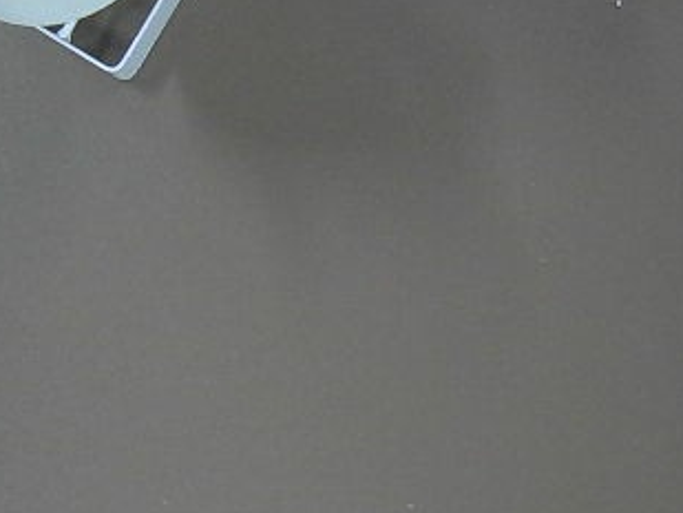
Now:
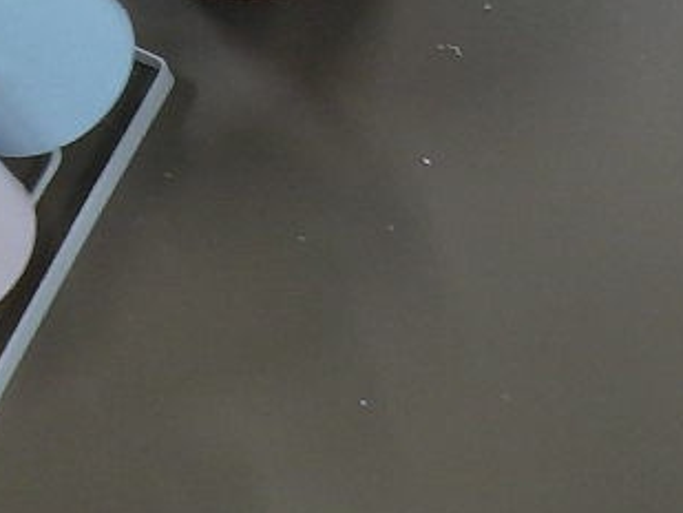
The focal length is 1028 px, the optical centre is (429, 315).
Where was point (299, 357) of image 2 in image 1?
out of view
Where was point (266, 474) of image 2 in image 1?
[502, 64]
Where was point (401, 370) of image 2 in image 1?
out of view
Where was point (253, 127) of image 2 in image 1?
out of view
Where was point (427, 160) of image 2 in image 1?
out of view
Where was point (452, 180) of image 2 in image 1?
out of view
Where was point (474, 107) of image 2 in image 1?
out of view
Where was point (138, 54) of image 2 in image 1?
out of view
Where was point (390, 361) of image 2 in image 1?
out of view
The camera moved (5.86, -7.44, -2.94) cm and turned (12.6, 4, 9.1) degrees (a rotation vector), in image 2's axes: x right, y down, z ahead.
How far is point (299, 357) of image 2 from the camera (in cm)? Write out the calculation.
Match in image 1: out of view, so can't triangulate
Depth by eye ~ 43.4 cm
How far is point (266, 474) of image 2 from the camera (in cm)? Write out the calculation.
Match in image 1: (502, 64)
Lens distortion: small
Without the rotation = (502, 64) rotated by (-12.6, -4, -9.1) degrees = (407, 292)
Parallax in y = 292 - 474 = -182 px
Pixels from centre = 292 - 315 = -23 px
Depth = (focal length * move down - pixels from centre * move ahead) / parallax = (1028 * (-7.44) - (-23) * (-2.94)) / (-182) = (-7648.32 - 67.62) / (-182) = -7715.94 / (-182) = 42.4 cm
